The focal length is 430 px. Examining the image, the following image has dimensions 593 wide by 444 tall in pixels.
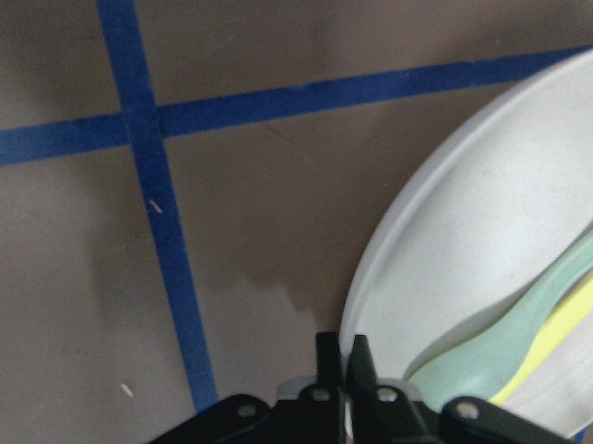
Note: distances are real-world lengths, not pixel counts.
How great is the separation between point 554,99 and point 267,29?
0.357ft

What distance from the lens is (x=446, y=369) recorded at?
190mm

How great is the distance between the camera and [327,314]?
0.651 feet

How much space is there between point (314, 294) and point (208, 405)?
0.07 meters

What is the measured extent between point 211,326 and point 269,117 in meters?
0.09

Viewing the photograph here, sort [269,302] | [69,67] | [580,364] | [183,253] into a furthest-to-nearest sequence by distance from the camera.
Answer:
[580,364] → [269,302] → [183,253] → [69,67]

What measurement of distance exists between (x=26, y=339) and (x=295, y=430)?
0.11 meters

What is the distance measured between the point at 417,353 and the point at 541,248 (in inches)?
2.79

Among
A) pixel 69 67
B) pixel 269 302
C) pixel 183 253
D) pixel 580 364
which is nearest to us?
pixel 69 67

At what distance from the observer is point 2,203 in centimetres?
13.7

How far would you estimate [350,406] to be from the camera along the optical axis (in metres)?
0.13

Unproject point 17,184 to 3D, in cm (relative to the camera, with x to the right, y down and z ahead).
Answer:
(-9.0, -1.2, 13.6)

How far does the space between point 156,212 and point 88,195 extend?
0.02 metres

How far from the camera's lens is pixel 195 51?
0.14 m

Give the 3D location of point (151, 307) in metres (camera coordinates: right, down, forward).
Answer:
(-0.057, 0.033, 0.167)

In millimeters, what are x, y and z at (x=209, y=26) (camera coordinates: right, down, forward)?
(-29, -65, 141)

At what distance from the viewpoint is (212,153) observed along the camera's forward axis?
155 millimetres

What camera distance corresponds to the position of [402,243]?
16.3 centimetres

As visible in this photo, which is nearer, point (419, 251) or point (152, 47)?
point (152, 47)

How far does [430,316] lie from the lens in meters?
0.18

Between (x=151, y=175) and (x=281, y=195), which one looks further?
(x=281, y=195)

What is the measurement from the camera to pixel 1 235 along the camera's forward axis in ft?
0.46

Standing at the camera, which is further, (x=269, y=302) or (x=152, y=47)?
(x=269, y=302)
